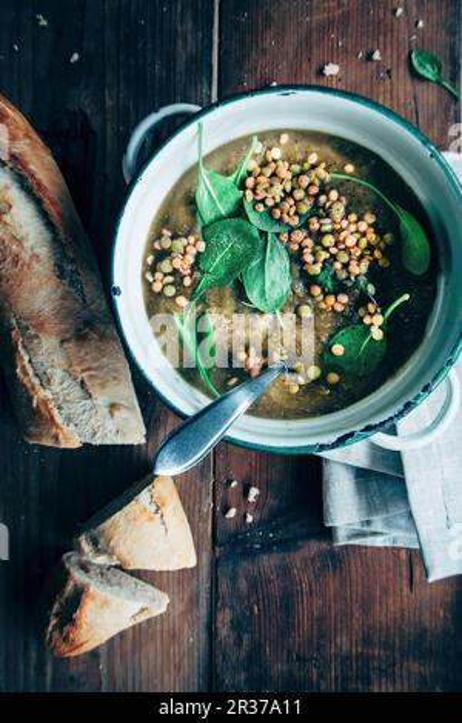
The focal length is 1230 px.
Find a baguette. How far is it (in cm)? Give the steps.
Location: (96, 605)
Edge pixels: (46, 622), (164, 593)
Span in pixels = √((164 − 46)² + (622 − 593)²) = 122 px
Physical span ≈ 6.7 cm
Depth = focal length × physical span / span in pixels = 1230 × 6.7 / 122 = 67.5 cm
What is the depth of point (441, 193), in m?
0.634
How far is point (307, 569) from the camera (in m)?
0.719
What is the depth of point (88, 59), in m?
0.699
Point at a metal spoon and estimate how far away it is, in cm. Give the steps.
Location: (210, 425)
Edge pixels: (154, 473), (282, 362)
Span in pixels = √((282 − 154)² + (473 − 362)²) = 169 px
Physical span ≈ 8.1 cm
Depth = focal length × physical span / span in pixels = 1230 × 8.1 / 169 = 59.0 cm
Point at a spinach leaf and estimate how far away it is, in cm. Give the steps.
Location: (214, 193)
Edge pixels: (199, 123), (220, 217)
Span in pixels = √((220 − 199)² + (217 − 123)²) = 96 px
Physical span ≈ 5.0 cm
Depth = focal length × physical span / span in pixels = 1230 × 5.0 / 96 = 64.1 cm
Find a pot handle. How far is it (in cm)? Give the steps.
Location: (143, 133)
Edge pixels: (122, 171), (177, 103)
Span in pixels = √((177 − 122)² + (171 − 103)²) = 87 px
Physical span ≈ 4.6 cm
Depth = focal length × physical span / span in pixels = 1230 × 4.6 / 87 = 65.0 cm
